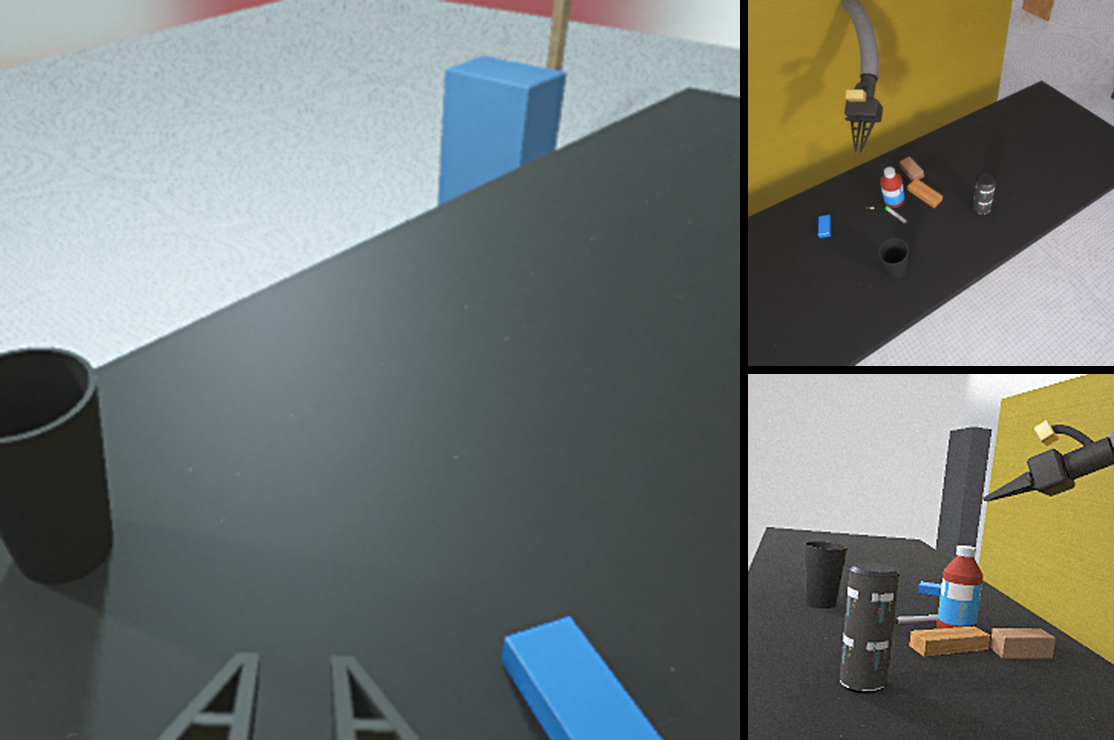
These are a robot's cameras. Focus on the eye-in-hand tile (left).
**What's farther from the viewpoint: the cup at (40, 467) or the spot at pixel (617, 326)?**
The spot at pixel (617, 326)

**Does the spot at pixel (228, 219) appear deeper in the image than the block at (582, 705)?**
Yes

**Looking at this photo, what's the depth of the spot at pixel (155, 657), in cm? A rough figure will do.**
36 cm

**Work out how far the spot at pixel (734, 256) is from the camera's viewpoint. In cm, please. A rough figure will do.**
67 cm

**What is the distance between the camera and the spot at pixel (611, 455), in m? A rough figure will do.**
0.48 m

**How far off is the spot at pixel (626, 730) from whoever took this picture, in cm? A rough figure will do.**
32 cm

